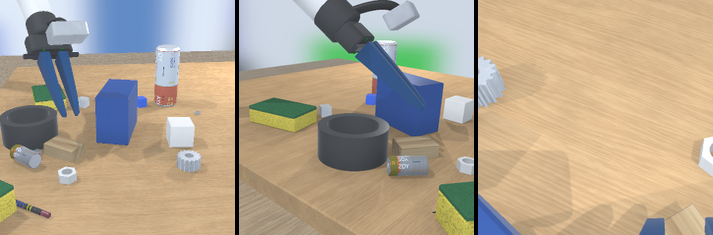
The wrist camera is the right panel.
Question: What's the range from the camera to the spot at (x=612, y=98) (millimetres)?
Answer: That's 247 mm.

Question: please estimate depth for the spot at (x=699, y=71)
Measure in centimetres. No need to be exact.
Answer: I'd estimate 26 cm.

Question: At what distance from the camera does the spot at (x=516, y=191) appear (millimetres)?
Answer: It's roughly 205 mm from the lens.

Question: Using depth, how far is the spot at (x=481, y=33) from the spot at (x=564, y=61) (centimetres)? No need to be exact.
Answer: About 9 cm.

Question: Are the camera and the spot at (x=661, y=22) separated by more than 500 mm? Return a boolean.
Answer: false

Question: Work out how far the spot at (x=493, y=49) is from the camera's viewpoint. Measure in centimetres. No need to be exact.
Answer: I'd say 30 cm.

